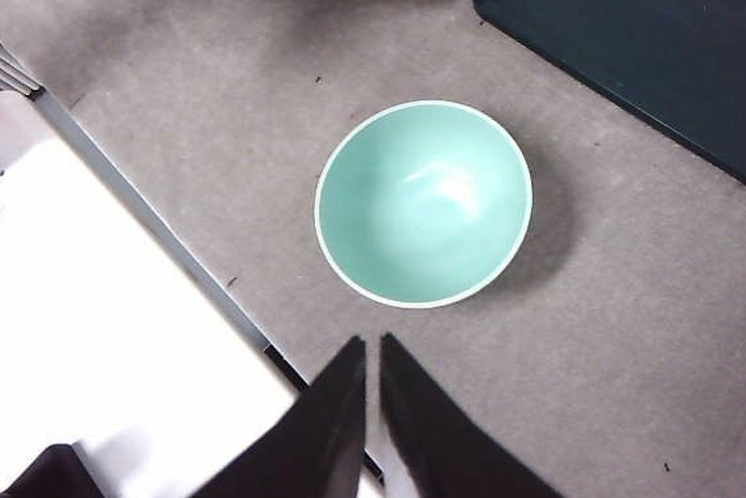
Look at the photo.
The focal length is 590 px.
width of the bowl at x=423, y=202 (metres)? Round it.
0.13
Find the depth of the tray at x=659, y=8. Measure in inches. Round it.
15
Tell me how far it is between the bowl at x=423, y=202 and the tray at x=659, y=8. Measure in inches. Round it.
8
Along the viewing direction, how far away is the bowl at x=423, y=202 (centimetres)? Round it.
38
